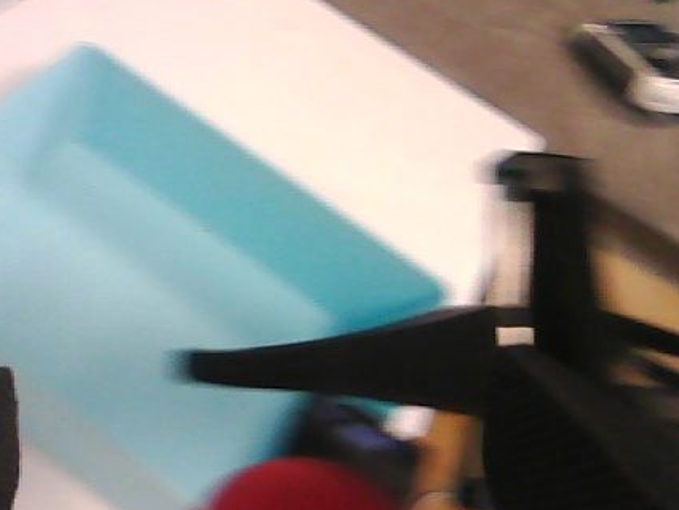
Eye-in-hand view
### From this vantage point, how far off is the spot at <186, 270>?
Somewhere near 59.2cm.

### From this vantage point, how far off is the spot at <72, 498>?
The depth is 47.9cm.

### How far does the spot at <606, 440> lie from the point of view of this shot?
About 8.8cm.

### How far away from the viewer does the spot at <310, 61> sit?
I'd say 79.5cm.

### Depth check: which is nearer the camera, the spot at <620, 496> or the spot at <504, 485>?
The nearer one is the spot at <620, 496>.

